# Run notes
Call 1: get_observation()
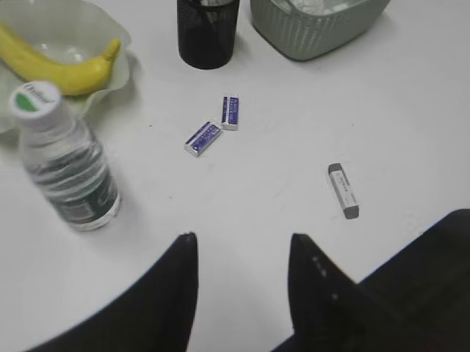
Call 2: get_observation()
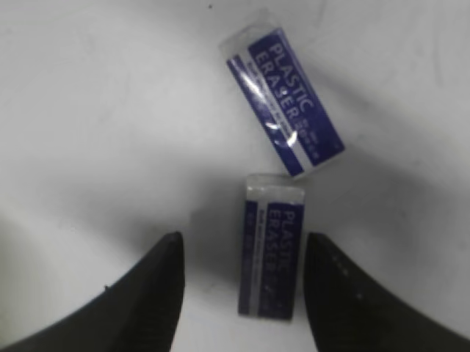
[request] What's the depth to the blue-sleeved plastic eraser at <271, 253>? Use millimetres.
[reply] Close to 124 millimetres.
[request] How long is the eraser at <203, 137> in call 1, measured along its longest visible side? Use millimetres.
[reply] About 48 millimetres.
